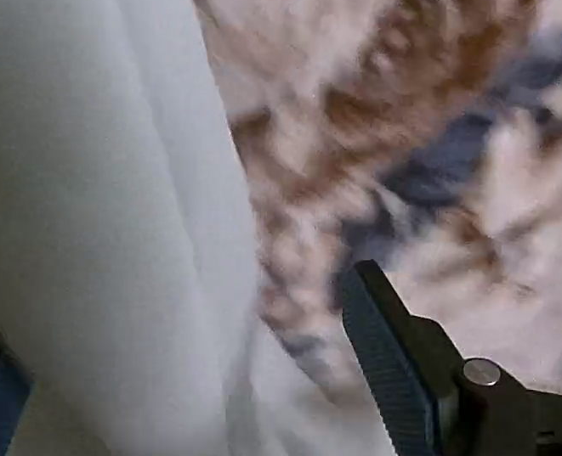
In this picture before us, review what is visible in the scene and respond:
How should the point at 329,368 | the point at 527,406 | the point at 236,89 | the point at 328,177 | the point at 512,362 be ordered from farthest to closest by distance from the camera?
the point at 512,362 > the point at 329,368 > the point at 328,177 > the point at 236,89 > the point at 527,406

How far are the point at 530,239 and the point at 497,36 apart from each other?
0.406 feet

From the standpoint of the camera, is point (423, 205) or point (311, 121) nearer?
point (311, 121)

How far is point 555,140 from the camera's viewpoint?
20.9cm

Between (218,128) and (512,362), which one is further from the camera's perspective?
(512,362)

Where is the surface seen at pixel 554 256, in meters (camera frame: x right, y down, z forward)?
(0.158, 0.023, 0.269)

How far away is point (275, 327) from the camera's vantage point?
224 mm

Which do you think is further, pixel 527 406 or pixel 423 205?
pixel 423 205

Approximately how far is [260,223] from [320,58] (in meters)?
0.06

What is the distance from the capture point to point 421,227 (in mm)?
208

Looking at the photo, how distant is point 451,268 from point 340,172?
90 millimetres

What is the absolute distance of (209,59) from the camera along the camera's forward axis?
13.1 centimetres

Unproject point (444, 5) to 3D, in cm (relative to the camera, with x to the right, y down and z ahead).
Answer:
(5.3, -6.6, 14.4)

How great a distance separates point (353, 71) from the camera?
0.490ft

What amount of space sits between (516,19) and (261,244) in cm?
12.3

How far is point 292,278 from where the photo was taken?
205 millimetres

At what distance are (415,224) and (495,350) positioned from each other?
0.527ft

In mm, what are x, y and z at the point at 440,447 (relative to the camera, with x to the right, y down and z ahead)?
(27, 37, 78)

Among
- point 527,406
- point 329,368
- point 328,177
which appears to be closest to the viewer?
point 527,406

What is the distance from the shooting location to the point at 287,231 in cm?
18.7

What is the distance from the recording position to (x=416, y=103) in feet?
0.54

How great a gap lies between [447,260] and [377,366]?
13.4 cm

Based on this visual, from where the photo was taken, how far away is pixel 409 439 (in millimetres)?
88
